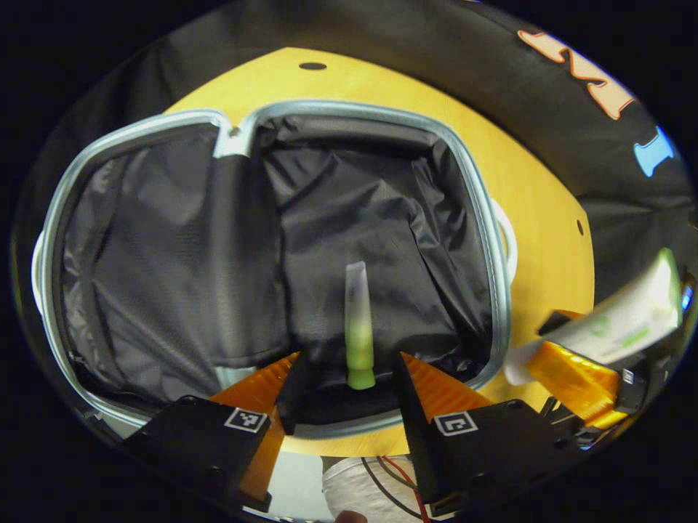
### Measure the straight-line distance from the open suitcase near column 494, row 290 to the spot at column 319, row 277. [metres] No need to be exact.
0.17m.

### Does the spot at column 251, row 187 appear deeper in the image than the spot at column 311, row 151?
No.

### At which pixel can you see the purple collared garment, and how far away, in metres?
Not in view.

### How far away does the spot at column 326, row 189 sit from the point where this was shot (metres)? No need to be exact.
0.23m.

